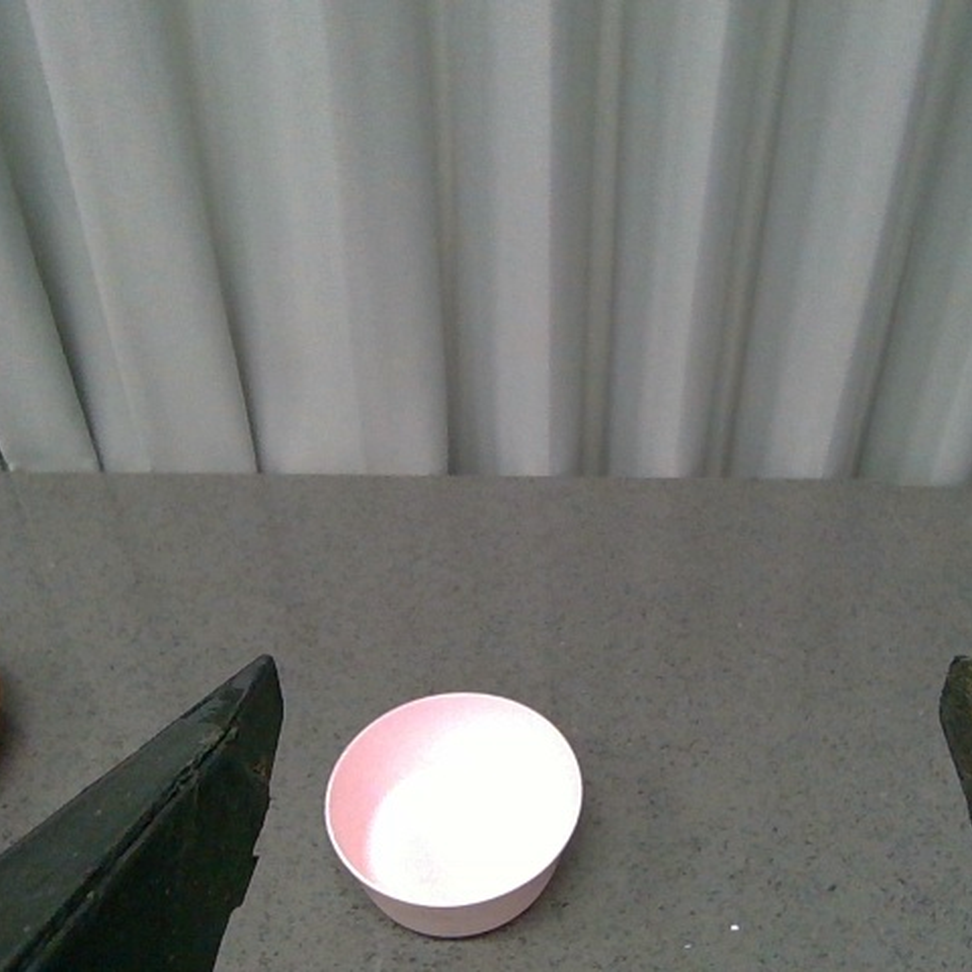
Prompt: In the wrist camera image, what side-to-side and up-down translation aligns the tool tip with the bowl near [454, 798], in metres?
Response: The sideways and vertical offset from the gripper's axis to the bowl near [454, 798] is 0.049 m to the left and 0.288 m down.

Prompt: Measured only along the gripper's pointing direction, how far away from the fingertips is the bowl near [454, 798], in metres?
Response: Projected onto the approach axis, the distance from the fingertips to the bowl near [454, 798] comes to 0.217 m.

